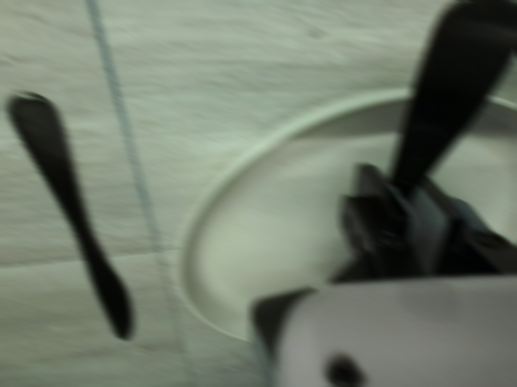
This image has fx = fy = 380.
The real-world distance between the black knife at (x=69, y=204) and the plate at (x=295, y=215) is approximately 13.9 centimeters.
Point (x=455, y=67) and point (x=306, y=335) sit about 8.1 centimeters from each other.
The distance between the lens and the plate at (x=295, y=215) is 25.6 centimeters.
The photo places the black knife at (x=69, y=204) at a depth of 21.8 centimeters.
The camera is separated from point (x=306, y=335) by 7.6 centimeters.
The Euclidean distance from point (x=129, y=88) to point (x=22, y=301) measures 19.9 centimeters.
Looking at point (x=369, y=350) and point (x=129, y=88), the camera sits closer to point (x=369, y=350).
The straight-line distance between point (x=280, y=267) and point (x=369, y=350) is 22.5 centimeters.
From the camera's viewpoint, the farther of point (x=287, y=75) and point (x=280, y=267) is point (x=280, y=267).
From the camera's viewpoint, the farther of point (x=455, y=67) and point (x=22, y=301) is point (x=22, y=301).
